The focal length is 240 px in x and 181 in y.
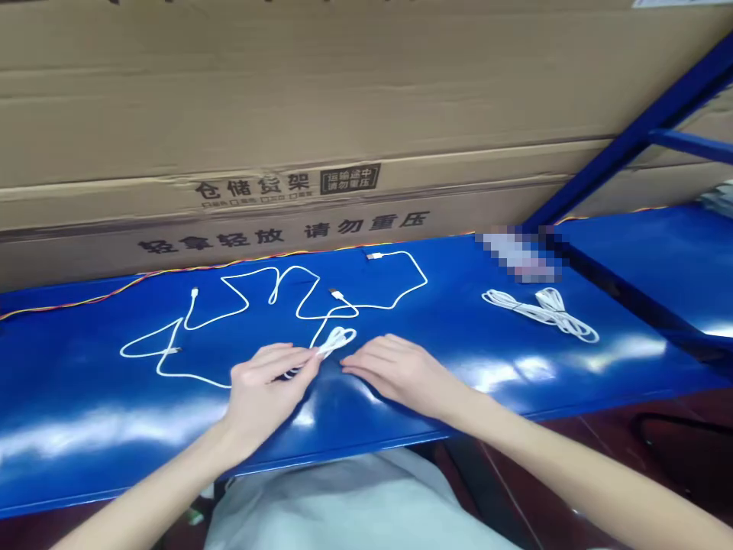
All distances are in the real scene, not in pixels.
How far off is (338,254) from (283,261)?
0.109 metres

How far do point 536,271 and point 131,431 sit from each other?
2.240ft

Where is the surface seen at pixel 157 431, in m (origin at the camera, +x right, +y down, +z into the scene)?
(-0.246, 0.248, 0.243)

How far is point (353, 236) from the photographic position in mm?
471

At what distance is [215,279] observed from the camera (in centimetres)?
39.6

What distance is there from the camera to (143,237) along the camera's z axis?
0.314 meters

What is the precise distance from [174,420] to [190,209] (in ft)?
1.169

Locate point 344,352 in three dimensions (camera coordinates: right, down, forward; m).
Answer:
(-0.037, 0.155, 0.370)

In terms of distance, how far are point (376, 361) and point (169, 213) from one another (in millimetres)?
366

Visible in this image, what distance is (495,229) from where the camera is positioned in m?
0.588

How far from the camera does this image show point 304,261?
1.502 feet

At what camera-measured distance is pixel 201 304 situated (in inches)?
14.12

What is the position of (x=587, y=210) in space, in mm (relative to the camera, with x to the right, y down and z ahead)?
(454, -181, 630)

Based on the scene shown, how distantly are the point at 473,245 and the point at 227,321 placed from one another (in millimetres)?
517

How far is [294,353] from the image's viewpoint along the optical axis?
277 mm

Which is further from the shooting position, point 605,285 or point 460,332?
point 605,285

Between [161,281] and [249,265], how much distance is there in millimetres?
164

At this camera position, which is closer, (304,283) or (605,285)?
(304,283)

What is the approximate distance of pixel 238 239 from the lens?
376 mm

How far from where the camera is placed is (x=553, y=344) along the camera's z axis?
47.6cm
